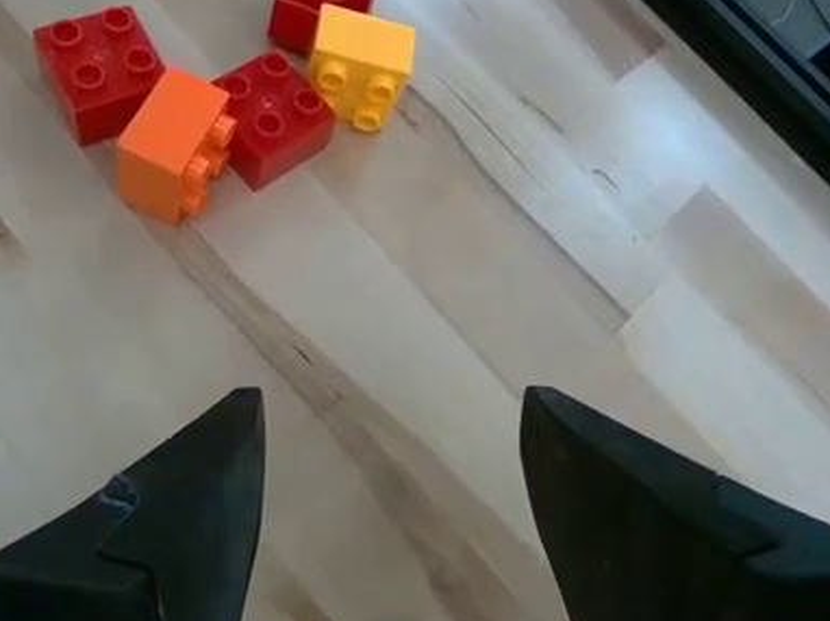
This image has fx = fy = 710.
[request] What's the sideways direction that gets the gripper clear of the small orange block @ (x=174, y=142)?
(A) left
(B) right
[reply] B
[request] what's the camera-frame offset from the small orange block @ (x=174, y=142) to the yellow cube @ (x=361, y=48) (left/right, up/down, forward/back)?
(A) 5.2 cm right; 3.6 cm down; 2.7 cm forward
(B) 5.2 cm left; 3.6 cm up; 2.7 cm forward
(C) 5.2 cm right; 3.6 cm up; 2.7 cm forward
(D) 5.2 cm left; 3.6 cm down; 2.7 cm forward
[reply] C
